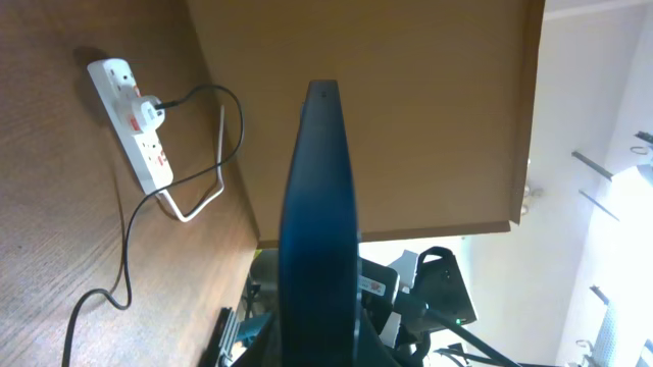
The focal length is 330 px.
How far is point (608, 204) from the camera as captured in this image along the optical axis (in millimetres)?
2574

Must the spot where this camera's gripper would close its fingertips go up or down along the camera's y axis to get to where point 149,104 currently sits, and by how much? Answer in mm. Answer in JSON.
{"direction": "up", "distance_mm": 149}

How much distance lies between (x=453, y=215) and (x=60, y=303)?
0.929 m

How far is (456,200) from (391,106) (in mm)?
348

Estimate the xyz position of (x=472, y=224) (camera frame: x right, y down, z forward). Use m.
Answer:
(0.443, 0.124, 1.005)

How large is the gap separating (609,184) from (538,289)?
1211 mm

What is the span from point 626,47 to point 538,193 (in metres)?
1.160

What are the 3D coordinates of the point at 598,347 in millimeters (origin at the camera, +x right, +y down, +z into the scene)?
(2371, 1427, 2868)

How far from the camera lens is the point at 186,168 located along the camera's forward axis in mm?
673

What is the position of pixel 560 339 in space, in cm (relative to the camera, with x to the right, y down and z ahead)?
(244.6, 163.5, 343.3)

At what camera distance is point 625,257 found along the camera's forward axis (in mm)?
2466

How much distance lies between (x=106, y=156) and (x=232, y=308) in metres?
0.490

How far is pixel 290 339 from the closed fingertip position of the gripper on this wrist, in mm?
30

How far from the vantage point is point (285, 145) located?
936mm

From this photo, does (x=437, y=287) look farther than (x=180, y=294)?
No

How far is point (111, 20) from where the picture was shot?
511 millimetres

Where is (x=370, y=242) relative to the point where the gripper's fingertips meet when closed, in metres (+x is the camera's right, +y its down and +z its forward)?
(0.138, 0.150, 0.953)

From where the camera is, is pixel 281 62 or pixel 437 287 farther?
pixel 281 62

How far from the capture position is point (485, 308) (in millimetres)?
3333

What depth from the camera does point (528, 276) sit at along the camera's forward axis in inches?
122.91

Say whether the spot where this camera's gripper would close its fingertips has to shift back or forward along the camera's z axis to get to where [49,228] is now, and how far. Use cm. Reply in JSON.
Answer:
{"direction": "forward", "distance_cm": 26.8}

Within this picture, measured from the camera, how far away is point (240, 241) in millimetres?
912

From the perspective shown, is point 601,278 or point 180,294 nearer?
point 180,294

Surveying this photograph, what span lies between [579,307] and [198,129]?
377.9 centimetres

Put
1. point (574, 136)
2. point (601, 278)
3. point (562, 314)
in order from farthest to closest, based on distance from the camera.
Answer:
point (562, 314) → point (601, 278) → point (574, 136)

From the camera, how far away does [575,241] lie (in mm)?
2890

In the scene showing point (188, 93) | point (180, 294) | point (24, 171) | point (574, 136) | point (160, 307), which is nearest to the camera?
point (24, 171)
